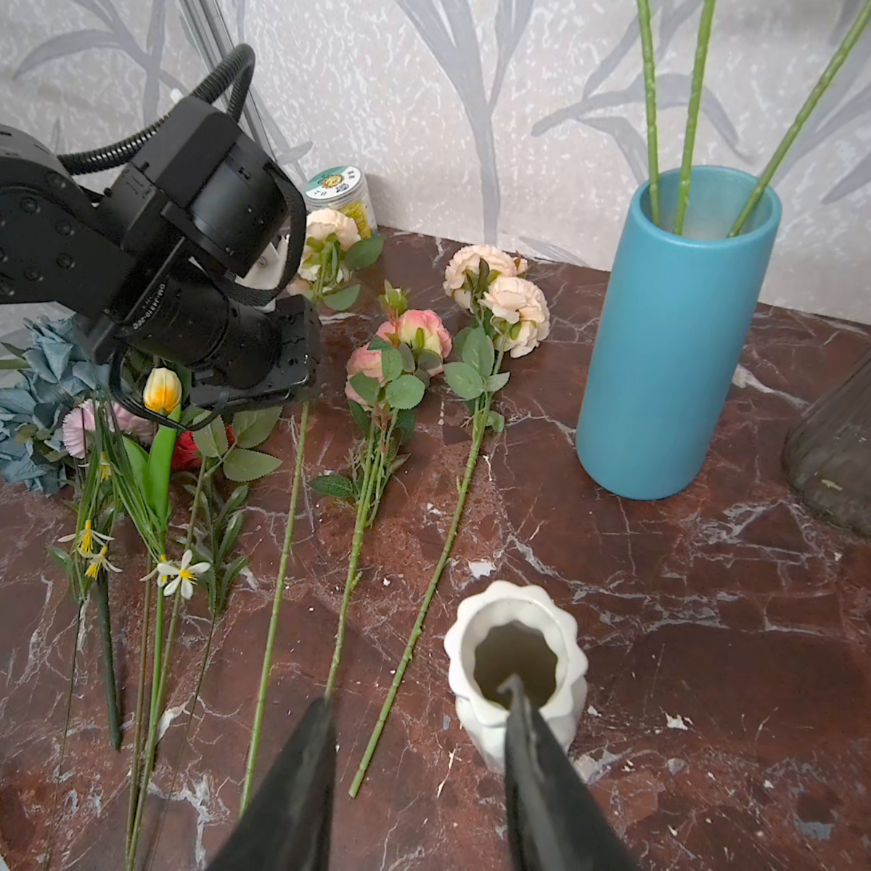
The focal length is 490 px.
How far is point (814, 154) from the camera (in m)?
0.422
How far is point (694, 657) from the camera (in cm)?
33.2
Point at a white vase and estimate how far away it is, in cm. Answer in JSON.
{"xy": [508, 636], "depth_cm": 20.6}
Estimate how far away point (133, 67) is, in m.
0.616
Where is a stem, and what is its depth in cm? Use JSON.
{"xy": [847, 46], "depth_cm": 21.5}
